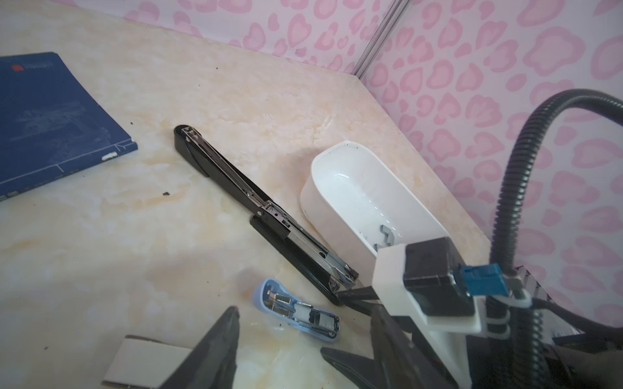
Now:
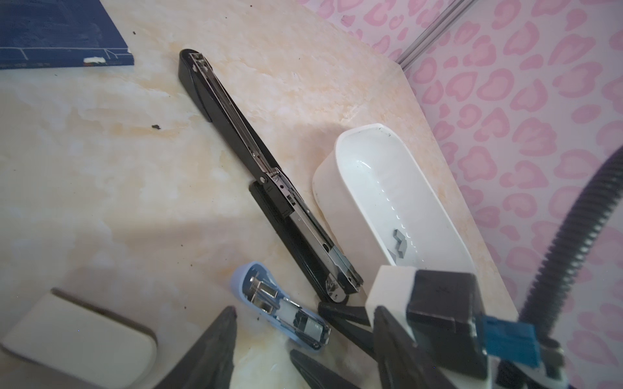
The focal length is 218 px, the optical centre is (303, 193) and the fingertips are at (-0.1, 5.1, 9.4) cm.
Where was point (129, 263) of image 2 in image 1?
[172, 305]
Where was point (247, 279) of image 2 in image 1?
[265, 294]
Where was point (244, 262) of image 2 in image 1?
[259, 282]
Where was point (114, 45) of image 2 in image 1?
[121, 139]
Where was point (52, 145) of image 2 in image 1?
[94, 230]
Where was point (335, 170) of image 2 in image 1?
[316, 190]
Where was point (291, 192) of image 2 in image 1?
[285, 217]
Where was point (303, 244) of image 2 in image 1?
[303, 256]
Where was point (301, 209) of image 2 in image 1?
[295, 229]
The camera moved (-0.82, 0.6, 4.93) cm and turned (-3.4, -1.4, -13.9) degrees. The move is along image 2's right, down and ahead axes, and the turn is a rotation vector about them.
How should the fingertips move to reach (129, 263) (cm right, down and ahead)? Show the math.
In image 1: (172, 305)
Lens distortion: small
Without the rotation = (172, 305) rotated by (3.4, 1.4, 13.9) degrees = (162, 255)
Disparity in x = 162 - 129 = 33 px
Pixels from centre = 162 - 303 = -141 px
Depth = (focal length * move right - pixels from centre * move ahead) / disparity = (218 * (-0.82) - (-141) * 4.93) / 33 = (-178.76 - (-695.13)) / 33 = 516.37 / 33 = 15.6 cm
Right of the camera ≈ -12.4 cm
Down from the camera ≈ 4.7 cm
From the fingertips = (right, down, depth) - fingertips = (-12.4, 4.7, 15.6) - (-0.1, 5.1, 9.4) = (-12.3, -0.4, 6.2) cm
Between the fingers? no
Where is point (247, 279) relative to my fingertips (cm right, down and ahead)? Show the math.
In image 1: (265, 294)
Lens distortion: small, but non-square pixels can throw off triangulation
Depth ≈ 15.3 cm
Right of the camera ≈ -3.9 cm
Down from the camera ≈ 5.6 cm
From the fingertips = (right, down, depth) - fingertips = (-3.9, 5.6, 15.3) - (-0.1, 5.1, 9.4) = (-3.8, 0.5, 5.9) cm
Between the fingers? no
